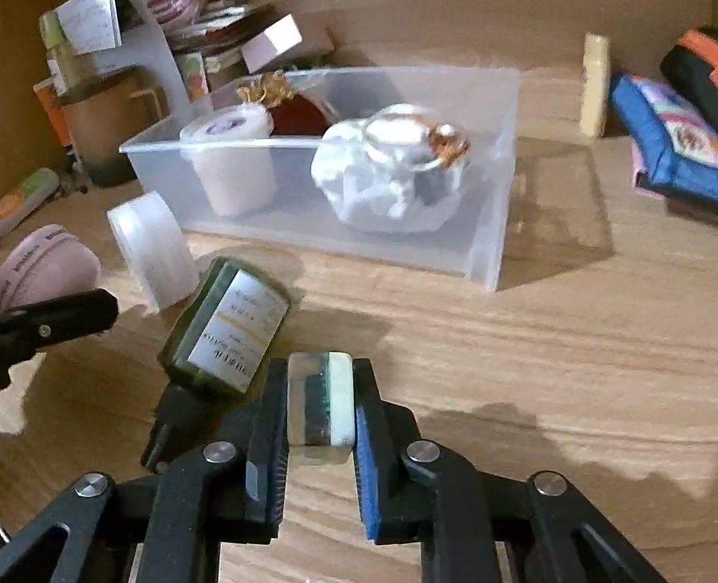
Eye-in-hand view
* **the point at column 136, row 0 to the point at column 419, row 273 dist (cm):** 35.7
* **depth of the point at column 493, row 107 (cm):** 29.1
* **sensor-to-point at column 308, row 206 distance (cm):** 22.9
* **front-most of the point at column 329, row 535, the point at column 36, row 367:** point at column 329, row 535
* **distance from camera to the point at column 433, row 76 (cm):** 29.2
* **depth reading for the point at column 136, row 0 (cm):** 27.8
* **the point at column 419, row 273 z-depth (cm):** 22.9
